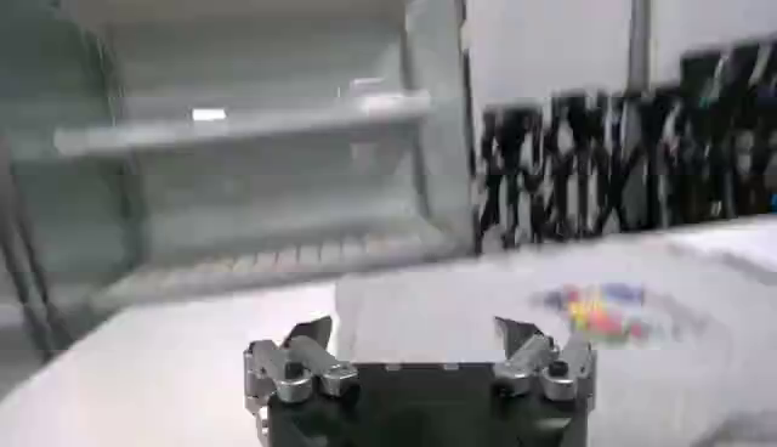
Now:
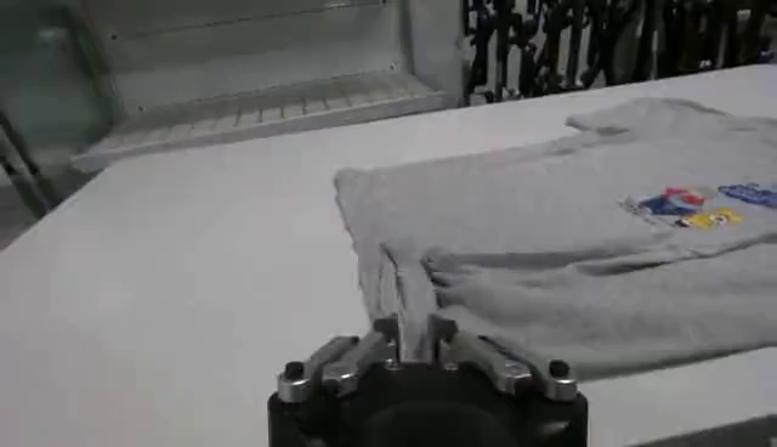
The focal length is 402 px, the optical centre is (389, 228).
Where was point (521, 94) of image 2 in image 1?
[533, 233]
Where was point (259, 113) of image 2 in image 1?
[275, 256]
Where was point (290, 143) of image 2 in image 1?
[295, 298]
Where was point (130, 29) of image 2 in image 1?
[170, 179]
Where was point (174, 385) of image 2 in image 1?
out of view
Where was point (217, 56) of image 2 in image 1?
[245, 201]
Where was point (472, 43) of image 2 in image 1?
[482, 189]
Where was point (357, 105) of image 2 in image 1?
[370, 250]
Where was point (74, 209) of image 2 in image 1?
[61, 372]
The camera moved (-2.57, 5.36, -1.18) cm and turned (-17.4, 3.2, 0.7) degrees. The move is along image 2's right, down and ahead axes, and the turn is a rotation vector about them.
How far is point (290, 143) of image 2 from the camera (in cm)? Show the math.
Same point in image 1: (295, 298)
Lens distortion: small
Corrected for the turn = (295, 298) rotated by (17.4, -3.2, -0.7) degrees = (272, 176)
Disparity in y = 176 - 143 = 33 px
Pixels from centre = 176 - 228 = -52 px
Depth = (focal length * move down - pixels from centre * move ahead) / disparity = (402 * 5.36 - (-52) * (-1.18)) / 33 = (2154.72 - 61.36) / 33 = 2093.36 / 33 = 63.4 cm
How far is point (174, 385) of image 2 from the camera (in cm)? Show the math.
Same point in image 1: out of view, so can't triangulate
Estimated depth: about 25.5 cm
